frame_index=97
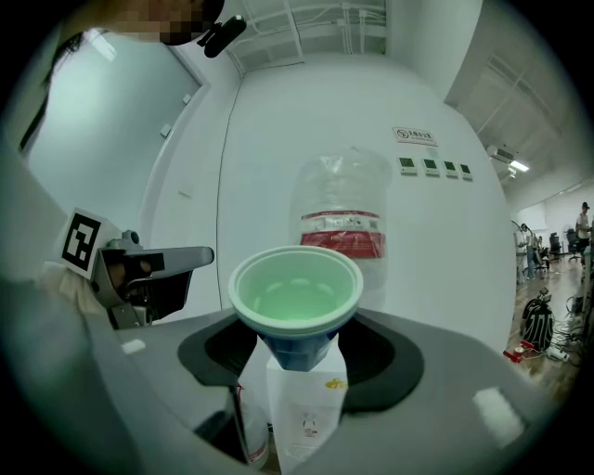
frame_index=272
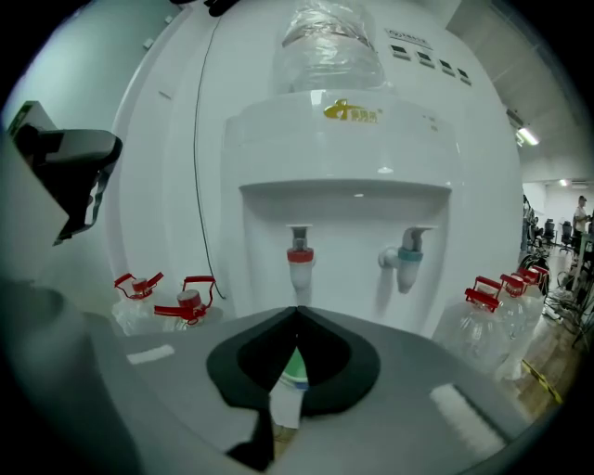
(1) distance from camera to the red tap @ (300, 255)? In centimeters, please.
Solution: Roughly 11.8 cm
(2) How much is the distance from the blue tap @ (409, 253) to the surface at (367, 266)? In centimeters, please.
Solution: Roughly 6.1 cm
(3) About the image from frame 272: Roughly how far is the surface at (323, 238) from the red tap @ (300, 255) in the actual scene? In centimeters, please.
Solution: Roughly 5.8 cm
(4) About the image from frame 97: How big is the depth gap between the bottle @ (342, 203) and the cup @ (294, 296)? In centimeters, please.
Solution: Roughly 18.5 cm
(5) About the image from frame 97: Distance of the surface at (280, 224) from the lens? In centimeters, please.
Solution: Roughly 57.7 cm
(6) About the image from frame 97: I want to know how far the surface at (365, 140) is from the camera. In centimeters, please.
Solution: Roughly 57.9 cm
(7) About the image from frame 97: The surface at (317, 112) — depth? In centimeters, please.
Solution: Roughly 66.9 cm
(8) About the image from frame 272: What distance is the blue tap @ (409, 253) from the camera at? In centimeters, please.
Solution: Roughly 10.7 cm
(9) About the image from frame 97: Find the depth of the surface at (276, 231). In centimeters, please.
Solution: Roughly 57.7 cm
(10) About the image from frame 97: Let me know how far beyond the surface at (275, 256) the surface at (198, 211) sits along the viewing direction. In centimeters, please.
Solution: Roughly 58.4 cm
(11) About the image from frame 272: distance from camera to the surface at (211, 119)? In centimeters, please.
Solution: Roughly 42.0 cm
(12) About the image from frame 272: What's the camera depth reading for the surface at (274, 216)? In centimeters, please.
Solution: Roughly 16.9 cm
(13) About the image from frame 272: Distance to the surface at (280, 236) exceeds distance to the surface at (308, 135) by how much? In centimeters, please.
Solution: Roughly 4.9 cm
